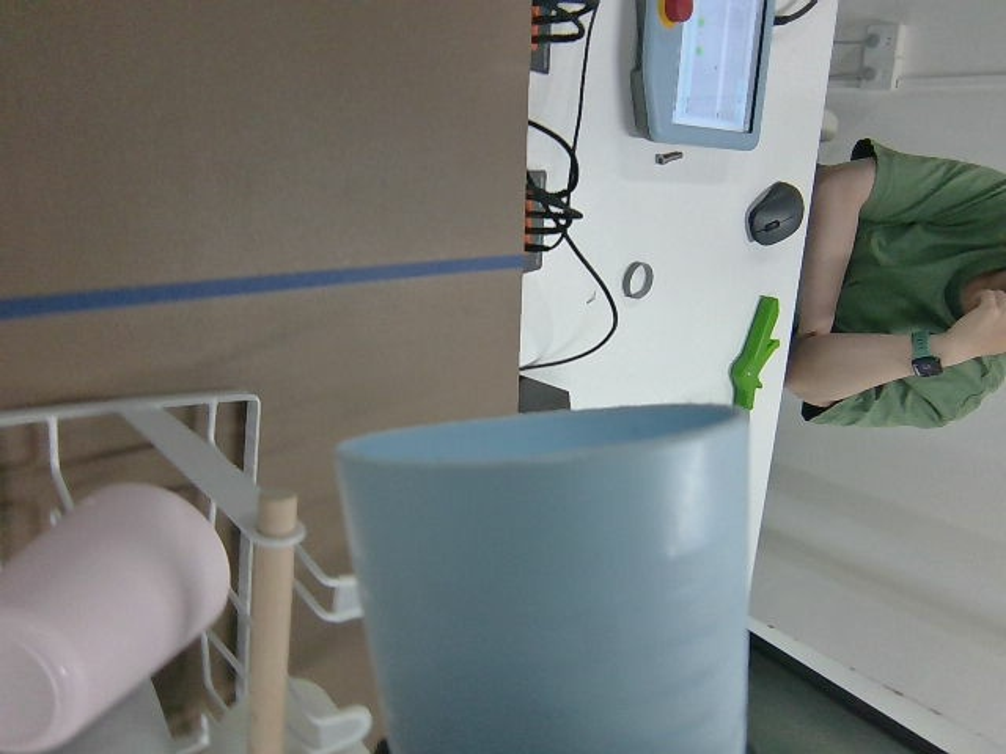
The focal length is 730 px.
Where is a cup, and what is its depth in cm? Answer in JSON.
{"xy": [541, 583], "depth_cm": 8.6}
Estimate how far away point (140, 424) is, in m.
0.351
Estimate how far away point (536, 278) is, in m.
0.714
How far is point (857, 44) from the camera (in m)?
2.086
